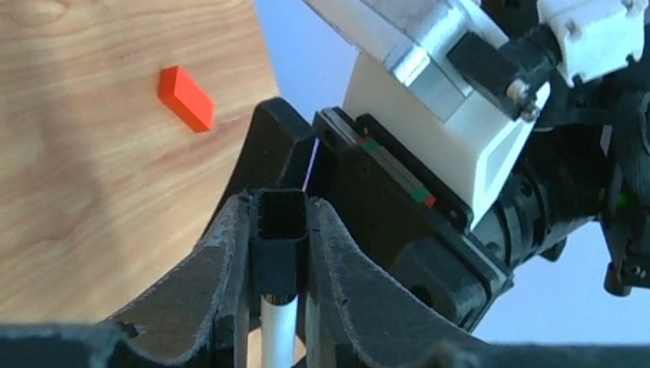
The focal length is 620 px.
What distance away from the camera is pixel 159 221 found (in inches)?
15.26

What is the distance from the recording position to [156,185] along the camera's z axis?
0.391 m

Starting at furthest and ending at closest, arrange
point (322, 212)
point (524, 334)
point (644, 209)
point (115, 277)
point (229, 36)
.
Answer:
1. point (524, 334)
2. point (229, 36)
3. point (115, 277)
4. point (644, 209)
5. point (322, 212)

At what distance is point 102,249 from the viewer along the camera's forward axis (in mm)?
331

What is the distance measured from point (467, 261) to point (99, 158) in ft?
0.785

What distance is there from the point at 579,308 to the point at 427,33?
1.980 ft

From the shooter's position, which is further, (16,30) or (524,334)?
(524,334)

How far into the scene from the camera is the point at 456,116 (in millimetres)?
162

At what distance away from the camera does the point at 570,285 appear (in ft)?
2.197

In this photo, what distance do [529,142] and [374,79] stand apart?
8.1 centimetres

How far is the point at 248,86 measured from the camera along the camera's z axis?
0.556 m

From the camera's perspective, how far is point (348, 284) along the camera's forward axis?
0.313ft

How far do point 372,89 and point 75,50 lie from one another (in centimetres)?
21.4

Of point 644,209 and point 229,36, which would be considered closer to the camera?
point 644,209

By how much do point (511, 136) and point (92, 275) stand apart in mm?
238

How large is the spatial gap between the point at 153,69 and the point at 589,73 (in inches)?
11.69

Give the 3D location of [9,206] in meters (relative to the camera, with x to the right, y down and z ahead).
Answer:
(-0.145, 0.010, 0.275)

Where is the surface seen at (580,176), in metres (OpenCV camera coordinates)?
(0.100, -0.003, 0.249)

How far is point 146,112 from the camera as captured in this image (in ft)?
1.288

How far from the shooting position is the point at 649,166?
0.743 ft

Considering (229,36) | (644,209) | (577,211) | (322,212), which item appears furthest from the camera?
(229,36)

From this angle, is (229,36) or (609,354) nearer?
(609,354)

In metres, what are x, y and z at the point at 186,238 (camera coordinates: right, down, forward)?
(-0.093, 0.036, 0.415)
